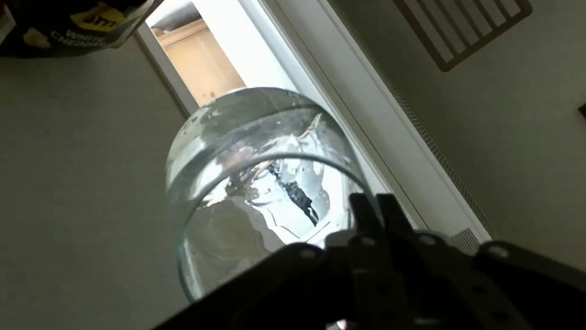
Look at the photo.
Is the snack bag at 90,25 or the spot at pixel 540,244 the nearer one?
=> the snack bag at 90,25
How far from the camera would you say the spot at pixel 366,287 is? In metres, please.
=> ~0.098 m
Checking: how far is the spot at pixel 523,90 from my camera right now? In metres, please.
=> ~1.607 m
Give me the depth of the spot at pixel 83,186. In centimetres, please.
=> ~37.4 cm
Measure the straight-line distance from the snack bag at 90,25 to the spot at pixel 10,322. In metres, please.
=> ~0.228 m
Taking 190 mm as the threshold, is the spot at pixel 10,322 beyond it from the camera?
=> yes
